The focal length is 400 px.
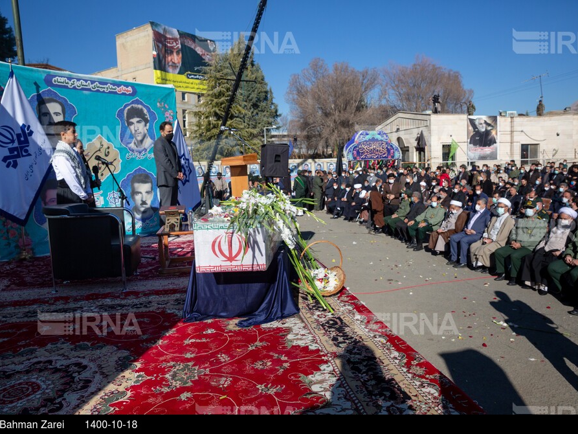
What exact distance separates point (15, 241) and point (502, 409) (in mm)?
8779

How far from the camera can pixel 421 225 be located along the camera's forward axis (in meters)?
9.11

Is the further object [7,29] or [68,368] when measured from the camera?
[7,29]

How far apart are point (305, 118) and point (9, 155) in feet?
115

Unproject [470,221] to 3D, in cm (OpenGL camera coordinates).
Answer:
(362, -8, -794)

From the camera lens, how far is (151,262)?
759 cm

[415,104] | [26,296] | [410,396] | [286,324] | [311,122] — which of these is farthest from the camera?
[415,104]

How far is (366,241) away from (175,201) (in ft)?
16.4

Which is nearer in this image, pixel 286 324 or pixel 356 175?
pixel 286 324

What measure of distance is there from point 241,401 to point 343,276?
2.82m

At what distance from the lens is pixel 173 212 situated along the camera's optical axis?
6.55m

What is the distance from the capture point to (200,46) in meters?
43.6

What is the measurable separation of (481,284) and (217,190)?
14976 millimetres

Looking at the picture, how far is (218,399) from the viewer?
3.10 m

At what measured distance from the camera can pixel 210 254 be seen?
4.46m

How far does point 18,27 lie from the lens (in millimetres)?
7905

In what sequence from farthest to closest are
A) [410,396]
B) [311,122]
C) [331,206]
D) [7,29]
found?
[311,122]
[7,29]
[331,206]
[410,396]

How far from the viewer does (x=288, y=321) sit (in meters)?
4.69

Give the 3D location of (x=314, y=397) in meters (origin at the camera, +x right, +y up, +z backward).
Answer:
(0.20, -1.40, -3.10)

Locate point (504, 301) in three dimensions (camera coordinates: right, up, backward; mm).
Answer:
(2987, -1169, -5495)

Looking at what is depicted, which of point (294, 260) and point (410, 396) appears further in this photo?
point (294, 260)

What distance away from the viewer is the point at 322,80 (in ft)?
129

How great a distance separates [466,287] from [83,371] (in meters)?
5.27
